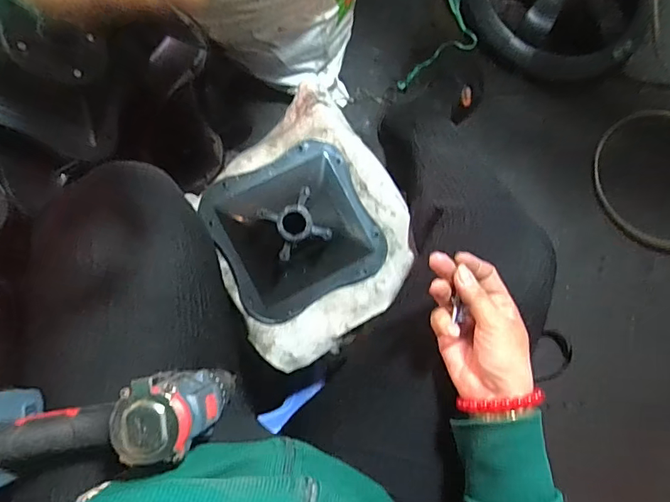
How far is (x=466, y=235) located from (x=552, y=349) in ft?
1.56

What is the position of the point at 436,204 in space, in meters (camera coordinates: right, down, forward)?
(0.118, -0.054, 0.518)

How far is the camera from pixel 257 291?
0.55 meters

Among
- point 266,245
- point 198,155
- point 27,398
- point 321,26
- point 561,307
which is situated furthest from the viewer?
point 561,307

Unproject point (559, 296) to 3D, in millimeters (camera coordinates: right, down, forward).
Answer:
(440, 89, 853)

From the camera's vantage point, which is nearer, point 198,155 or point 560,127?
point 198,155

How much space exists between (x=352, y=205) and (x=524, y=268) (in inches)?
8.73

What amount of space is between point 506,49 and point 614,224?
0.41 meters

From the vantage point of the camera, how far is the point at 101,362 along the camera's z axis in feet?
1.38

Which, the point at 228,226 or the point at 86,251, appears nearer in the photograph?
the point at 86,251

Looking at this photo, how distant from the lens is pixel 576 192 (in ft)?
2.75

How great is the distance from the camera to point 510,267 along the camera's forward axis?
1.427 ft

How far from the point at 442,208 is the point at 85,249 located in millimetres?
363

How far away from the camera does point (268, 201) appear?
0.55 meters

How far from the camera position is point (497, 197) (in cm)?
49.4

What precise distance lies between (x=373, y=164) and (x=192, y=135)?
26.2 centimetres

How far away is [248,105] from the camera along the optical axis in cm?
80.9

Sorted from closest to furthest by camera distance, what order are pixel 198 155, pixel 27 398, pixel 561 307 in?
pixel 27 398 < pixel 198 155 < pixel 561 307

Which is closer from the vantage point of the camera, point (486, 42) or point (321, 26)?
point (321, 26)

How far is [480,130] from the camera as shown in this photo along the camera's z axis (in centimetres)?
86.0

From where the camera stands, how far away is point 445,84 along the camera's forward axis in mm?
743

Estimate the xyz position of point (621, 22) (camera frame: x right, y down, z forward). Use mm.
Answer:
(594, -474, 890)

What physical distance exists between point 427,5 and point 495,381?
2.631ft
